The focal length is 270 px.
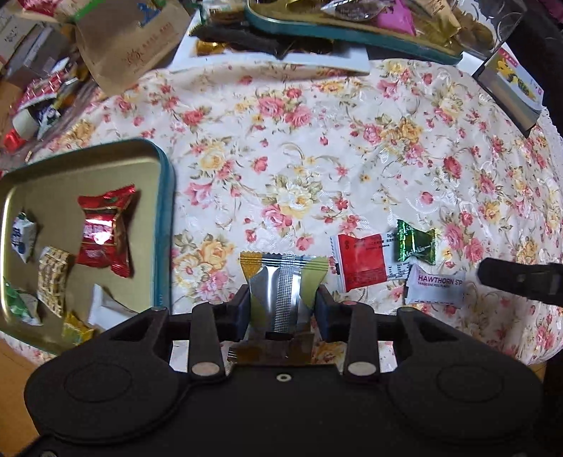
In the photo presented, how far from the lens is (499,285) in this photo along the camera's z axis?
0.118m

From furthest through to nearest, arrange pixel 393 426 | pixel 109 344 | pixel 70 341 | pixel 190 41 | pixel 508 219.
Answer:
pixel 190 41, pixel 508 219, pixel 70 341, pixel 109 344, pixel 393 426

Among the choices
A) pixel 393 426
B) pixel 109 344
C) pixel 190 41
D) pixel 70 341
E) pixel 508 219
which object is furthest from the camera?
pixel 190 41

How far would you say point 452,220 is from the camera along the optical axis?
221 millimetres

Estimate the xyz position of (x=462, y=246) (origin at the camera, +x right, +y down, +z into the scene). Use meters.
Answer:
(0.179, 0.018, 0.217)

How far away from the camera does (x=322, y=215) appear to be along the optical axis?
0.735ft

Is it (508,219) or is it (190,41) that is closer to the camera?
(508,219)

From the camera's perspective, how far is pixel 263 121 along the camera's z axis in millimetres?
245

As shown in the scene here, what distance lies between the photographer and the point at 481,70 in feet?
0.845

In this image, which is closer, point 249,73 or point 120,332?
point 120,332

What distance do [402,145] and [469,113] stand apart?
0.407 ft

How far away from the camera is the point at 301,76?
250mm

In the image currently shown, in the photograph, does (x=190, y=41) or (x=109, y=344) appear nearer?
(x=109, y=344)

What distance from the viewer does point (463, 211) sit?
0.739ft

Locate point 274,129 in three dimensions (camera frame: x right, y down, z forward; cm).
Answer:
(-0.7, -9.5, 24.1)

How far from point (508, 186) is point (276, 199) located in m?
0.279

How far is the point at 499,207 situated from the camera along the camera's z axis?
0.223 m

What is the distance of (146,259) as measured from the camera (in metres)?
0.216

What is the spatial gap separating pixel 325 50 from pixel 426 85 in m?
0.127

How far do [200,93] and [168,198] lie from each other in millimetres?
122

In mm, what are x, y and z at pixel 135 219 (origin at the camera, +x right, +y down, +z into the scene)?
(-137, -9, 223)

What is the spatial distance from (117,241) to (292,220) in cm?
15.5

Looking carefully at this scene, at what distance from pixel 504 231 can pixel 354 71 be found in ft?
0.801
